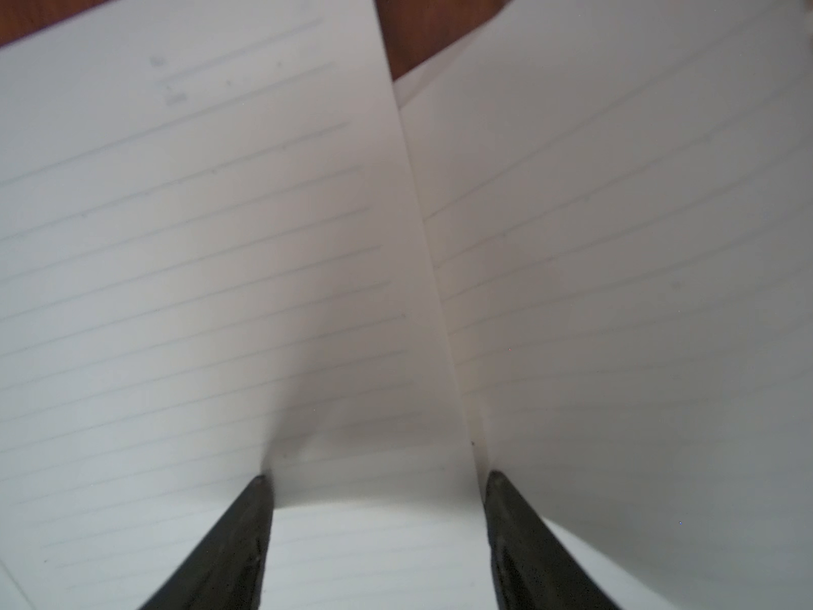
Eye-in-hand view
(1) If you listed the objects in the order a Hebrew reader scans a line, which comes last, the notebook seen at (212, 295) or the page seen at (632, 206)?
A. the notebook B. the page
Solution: A. the notebook
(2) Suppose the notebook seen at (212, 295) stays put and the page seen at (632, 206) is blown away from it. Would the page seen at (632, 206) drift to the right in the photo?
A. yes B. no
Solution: A. yes
